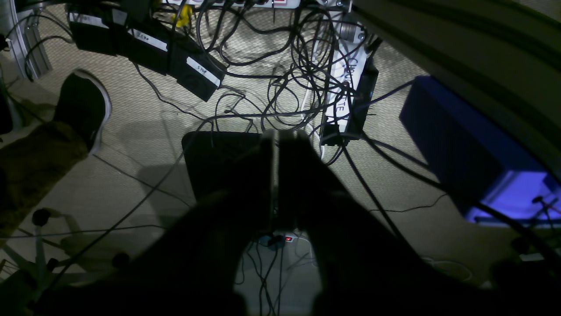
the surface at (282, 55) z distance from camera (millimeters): 623
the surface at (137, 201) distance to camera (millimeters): 962
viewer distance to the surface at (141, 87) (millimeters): 693
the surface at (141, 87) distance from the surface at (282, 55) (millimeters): 423
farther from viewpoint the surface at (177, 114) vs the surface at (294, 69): surface at (177, 114)
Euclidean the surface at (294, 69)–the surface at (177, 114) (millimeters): 385
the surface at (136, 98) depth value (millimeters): 715
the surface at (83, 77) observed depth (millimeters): 650
